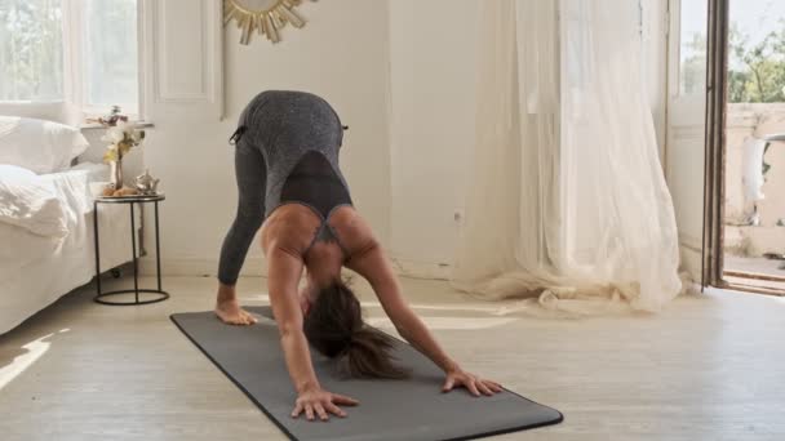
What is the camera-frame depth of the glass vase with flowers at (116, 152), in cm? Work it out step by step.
Opposite edges: (139, 124), (111, 188)
Actual size across the view ≈ 35.2 cm
Size in the image = √((139 − 111)² + (188 − 124)²) = 70 px
Focal length ≈ 800 px
Depth = focal length × actual size ÷ size in the image = 800 × 35.2 ÷ 70 = 402.3 cm
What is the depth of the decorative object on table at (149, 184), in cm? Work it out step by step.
Opposite edges: (135, 181), (160, 181)
Actual size across the view ≈ 12.7 cm
Size in the image = 160 − 135 = 25 px
Depth = focal length × actual size ÷ size in the image = 800 × 12.7 ÷ 25 = 406.4 cm
